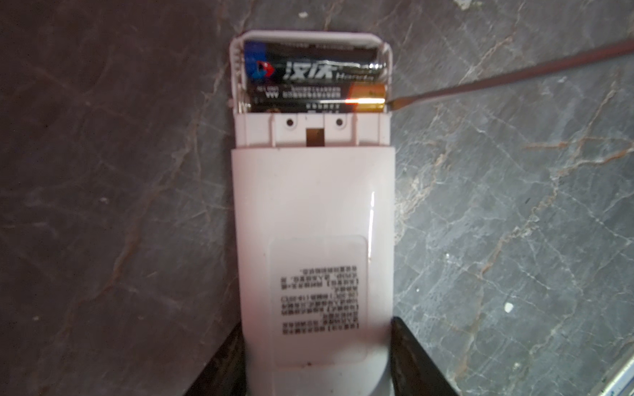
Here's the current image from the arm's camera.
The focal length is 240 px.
point [80, 349] camera depth (inches) = 4
spatial distance the batteries at [311, 81] to the table at [86, 204] (inches) = 3
camera range to the table at [86, 204] (inches) = 3
camera range to the batteries at [311, 81] (inches) = 3
closest to lens, point [106, 323] or point [577, 214] = point [106, 323]
